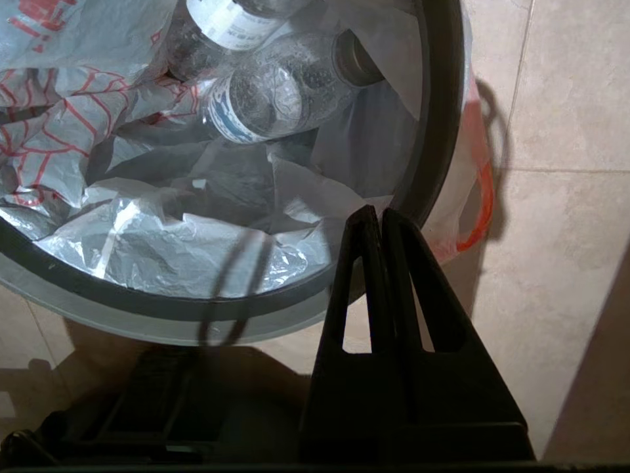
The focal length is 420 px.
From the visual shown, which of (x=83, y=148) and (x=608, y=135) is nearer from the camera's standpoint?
(x=83, y=148)

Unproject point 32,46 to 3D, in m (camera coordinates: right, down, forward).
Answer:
(-0.140, -0.095, 0.219)

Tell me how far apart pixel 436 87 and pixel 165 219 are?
16.8 cm

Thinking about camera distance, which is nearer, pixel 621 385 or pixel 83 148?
pixel 83 148

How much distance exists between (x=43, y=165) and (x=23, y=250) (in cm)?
4.8

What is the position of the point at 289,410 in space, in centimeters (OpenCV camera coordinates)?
(-3.9, 26.8, 64.8)

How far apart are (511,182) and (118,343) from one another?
1.951ft

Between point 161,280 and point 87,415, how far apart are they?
1.281 ft

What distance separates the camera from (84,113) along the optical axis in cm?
26.4

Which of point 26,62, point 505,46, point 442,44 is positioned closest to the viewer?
point 442,44

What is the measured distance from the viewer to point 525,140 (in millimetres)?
441

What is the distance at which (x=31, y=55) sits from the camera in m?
0.22

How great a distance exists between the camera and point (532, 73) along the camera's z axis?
0.41 metres

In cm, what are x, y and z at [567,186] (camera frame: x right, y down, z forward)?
(29.0, -5.7, 46.3)

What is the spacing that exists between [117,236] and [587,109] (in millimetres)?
450

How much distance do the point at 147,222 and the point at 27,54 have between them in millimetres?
101

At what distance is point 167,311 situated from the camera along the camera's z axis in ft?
0.81

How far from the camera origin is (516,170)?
1.509 ft

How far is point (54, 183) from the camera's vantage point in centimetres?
24.5

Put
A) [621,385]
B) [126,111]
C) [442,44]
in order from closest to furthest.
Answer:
[442,44] → [126,111] → [621,385]

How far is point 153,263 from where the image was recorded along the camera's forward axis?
0.830ft

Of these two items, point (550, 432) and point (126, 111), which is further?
point (550, 432)

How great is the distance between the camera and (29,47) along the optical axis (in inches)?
8.61
